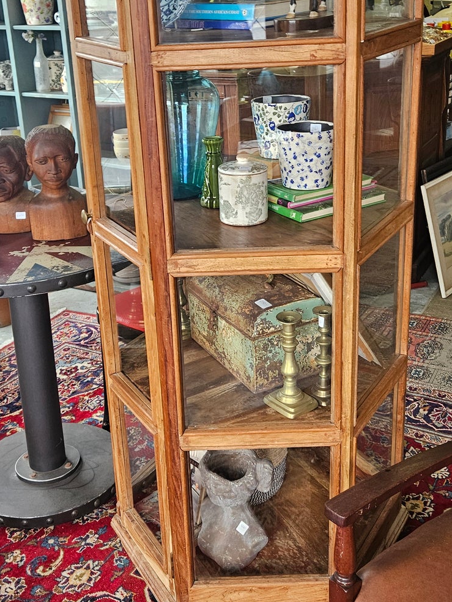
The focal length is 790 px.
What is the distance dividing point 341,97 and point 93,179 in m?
0.75

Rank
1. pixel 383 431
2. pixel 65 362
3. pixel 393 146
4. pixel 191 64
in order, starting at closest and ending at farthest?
pixel 191 64 < pixel 393 146 < pixel 383 431 < pixel 65 362

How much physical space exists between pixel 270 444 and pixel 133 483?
2.07 feet

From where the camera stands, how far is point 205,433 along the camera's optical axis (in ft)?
5.99

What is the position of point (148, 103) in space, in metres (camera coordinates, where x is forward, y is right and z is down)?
(1.52, -0.15, -0.39)

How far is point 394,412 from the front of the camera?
218 centimetres

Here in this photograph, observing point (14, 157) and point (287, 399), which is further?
point (14, 157)

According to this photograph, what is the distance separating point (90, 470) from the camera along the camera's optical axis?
106 inches

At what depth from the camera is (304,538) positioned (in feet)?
6.91

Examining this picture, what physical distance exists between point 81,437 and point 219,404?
112cm

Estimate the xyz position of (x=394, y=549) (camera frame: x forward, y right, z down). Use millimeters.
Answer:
(1736, 359, 528)

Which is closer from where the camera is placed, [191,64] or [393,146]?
[191,64]

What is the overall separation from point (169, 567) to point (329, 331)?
2.44 feet

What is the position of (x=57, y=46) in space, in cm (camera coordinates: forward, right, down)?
(410, -89, -135)

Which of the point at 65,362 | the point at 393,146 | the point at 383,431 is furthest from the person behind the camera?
the point at 65,362

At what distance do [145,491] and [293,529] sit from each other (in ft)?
1.55

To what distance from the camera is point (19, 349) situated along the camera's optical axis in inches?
97.6

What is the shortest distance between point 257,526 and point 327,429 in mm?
418

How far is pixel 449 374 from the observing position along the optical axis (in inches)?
128

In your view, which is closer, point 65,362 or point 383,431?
point 383,431

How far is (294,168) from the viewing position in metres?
1.72

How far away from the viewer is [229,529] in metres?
2.08

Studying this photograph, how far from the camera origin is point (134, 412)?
2.04 meters
